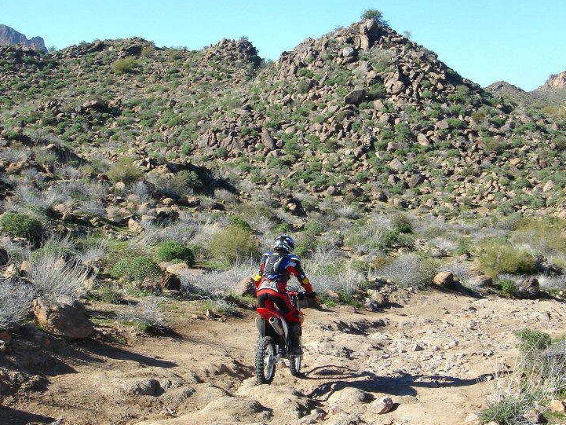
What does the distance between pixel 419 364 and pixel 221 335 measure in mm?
3175

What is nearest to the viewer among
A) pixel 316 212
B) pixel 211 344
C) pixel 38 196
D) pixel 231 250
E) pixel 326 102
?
pixel 211 344

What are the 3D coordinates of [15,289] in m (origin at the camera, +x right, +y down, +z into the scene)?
(-3.48, 1.01, 7.11)

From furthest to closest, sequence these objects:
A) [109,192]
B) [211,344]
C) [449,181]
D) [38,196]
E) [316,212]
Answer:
[449,181] → [316,212] → [109,192] → [38,196] → [211,344]

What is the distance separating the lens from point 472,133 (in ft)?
105

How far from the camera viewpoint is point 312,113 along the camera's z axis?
118 ft

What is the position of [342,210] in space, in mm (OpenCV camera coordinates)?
(2826, -73, 24240)

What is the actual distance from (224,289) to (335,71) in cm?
3117

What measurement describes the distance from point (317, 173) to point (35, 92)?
2865 centimetres

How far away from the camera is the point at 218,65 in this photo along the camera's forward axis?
49035 mm

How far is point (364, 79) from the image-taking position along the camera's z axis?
37.1m

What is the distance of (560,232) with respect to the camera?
62.1ft

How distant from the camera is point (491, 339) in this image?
8.91m

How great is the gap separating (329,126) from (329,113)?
158 centimetres

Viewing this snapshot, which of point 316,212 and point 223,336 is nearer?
point 223,336

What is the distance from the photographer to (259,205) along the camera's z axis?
2247 centimetres

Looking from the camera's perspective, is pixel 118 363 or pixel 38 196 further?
pixel 38 196

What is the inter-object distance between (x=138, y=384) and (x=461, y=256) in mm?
13518

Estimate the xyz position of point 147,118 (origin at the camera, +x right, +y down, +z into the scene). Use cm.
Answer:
(-1029, -719, 4091)

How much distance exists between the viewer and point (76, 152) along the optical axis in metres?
32.0

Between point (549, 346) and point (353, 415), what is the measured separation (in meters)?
3.40

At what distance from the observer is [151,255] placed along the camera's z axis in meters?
12.4

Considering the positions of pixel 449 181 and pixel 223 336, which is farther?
pixel 449 181
